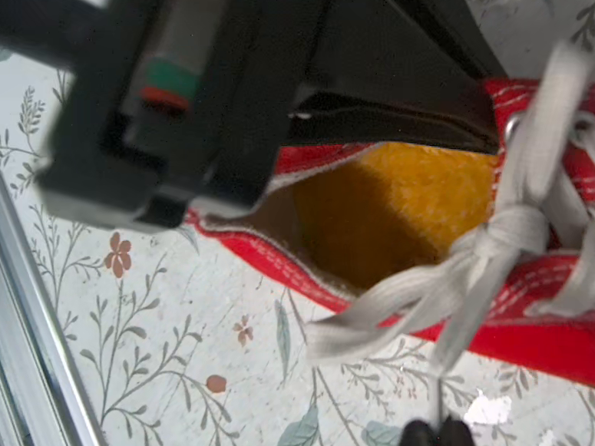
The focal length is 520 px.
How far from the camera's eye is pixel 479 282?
119mm

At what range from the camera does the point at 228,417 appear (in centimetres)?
24.6

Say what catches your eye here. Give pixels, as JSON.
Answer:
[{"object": "lace", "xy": [430, 298]}]

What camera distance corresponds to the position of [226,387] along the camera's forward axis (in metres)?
0.247

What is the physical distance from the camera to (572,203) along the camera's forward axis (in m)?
0.115

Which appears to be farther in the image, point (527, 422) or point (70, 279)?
point (70, 279)

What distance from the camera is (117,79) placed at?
7.7 cm

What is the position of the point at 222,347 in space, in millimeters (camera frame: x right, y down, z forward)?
(-29, 49, 249)

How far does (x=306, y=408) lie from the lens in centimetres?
22.3

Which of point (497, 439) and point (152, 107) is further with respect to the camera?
point (497, 439)

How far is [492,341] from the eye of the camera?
5.35 inches

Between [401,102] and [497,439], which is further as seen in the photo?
[497,439]

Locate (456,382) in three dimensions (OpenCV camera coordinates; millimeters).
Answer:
(58, 54, 185)

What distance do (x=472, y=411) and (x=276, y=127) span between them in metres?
0.140

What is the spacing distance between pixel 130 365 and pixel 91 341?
2.8cm

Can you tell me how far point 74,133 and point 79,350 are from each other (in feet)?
0.803

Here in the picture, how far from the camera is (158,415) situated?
26.9 cm
